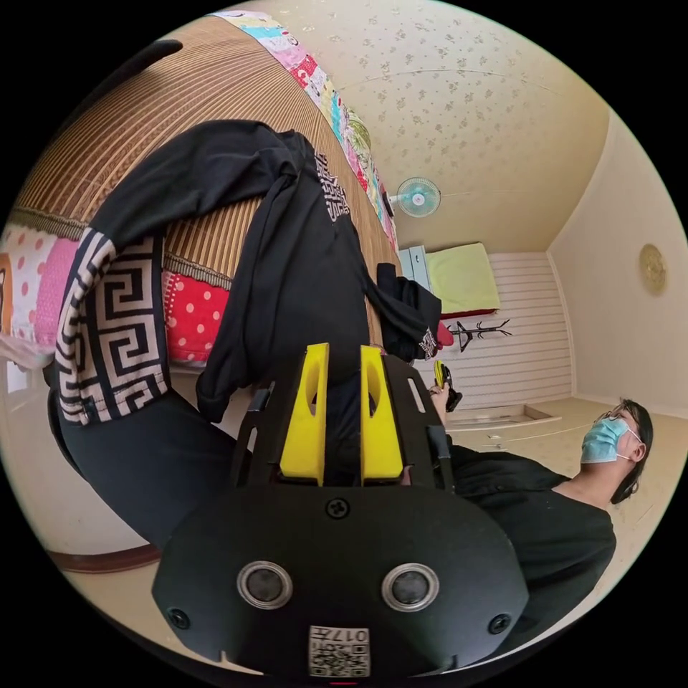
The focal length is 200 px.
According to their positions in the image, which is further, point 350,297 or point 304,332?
point 350,297

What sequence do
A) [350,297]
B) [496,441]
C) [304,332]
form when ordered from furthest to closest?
1. [496,441]
2. [350,297]
3. [304,332]

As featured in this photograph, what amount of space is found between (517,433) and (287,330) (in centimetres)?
264.8

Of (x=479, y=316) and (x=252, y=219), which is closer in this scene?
(x=252, y=219)

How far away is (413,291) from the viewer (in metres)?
0.976

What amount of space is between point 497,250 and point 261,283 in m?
4.353

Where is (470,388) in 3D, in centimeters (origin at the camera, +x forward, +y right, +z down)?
(315.9, 218.4, 63.7)

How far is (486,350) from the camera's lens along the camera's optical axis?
3.055 meters

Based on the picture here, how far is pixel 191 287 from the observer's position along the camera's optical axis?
7.42 inches

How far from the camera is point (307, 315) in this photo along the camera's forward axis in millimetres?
398

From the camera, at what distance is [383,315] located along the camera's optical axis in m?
0.963

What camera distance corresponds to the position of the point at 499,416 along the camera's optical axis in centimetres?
291.3

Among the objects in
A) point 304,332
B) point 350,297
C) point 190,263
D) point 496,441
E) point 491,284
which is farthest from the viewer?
point 491,284

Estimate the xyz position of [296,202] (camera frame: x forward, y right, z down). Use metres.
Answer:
(0.351, -0.108, -0.317)

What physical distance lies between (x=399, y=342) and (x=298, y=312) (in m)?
0.744

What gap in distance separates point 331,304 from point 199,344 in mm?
333

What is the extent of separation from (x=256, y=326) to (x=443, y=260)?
3.601m

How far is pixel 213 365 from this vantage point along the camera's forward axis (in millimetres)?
238

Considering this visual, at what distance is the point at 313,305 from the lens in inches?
16.36

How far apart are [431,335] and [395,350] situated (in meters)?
0.227

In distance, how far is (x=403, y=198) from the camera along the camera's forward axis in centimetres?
180.2

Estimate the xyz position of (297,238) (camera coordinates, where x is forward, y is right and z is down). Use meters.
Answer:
(0.345, -0.096, -0.219)
